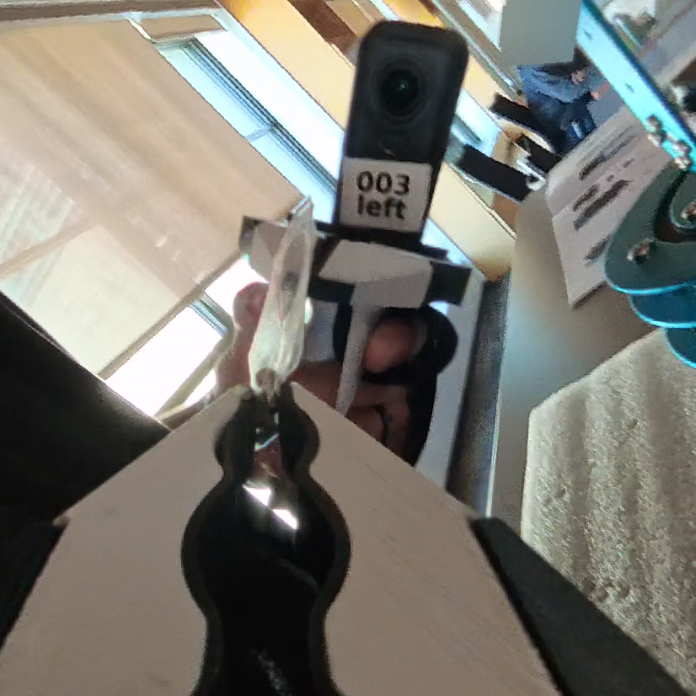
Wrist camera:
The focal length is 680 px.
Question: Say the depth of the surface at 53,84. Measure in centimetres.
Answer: about 287.6 centimetres

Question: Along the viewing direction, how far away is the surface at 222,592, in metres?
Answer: about 0.226 metres

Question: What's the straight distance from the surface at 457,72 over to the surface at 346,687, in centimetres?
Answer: about 27.6 centimetres

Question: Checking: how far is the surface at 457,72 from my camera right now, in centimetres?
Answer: about 30.0 centimetres

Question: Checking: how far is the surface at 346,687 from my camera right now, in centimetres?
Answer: about 6.7 centimetres

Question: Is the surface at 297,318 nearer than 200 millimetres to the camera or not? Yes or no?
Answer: yes

